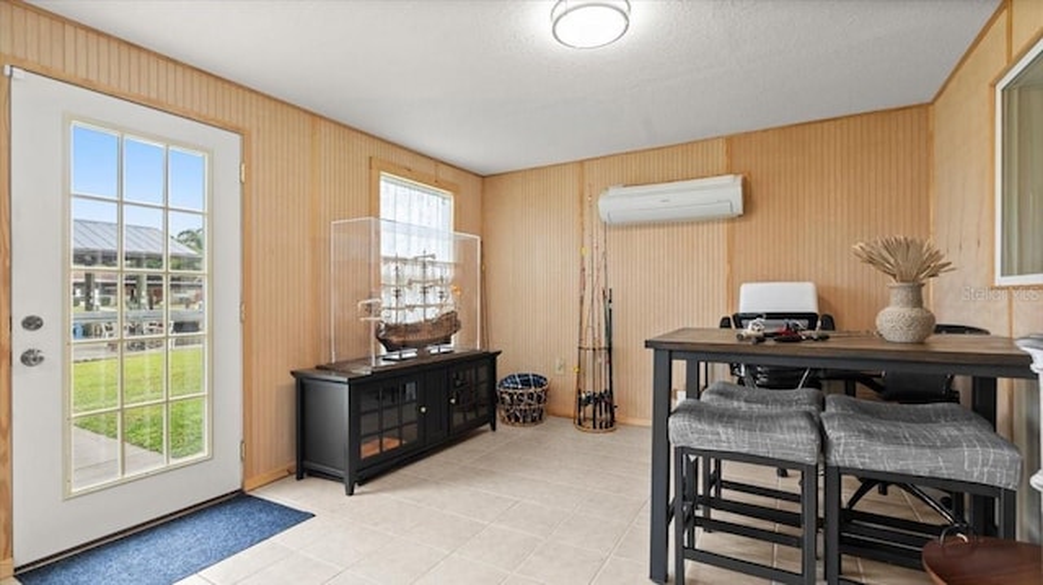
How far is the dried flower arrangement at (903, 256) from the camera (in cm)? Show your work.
Opposite edges: (860, 261), (951, 261)
True size ≈ 32.1 cm
Size in the image = 951 − 860 = 91 px
Focal length ≈ 490 px
Depth = focal length × true size ÷ size in the image = 490 × 32.1 ÷ 91 = 172.8 cm
